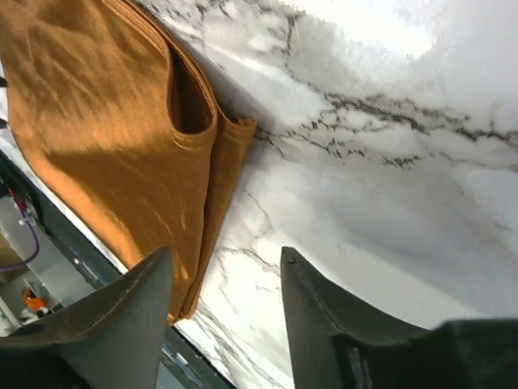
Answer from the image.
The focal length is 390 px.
To reach the cloth at (119, 125), the hand has to go left.
The approach-axis offset between the TCP and the cloth at (119, 125) is 10.2cm.
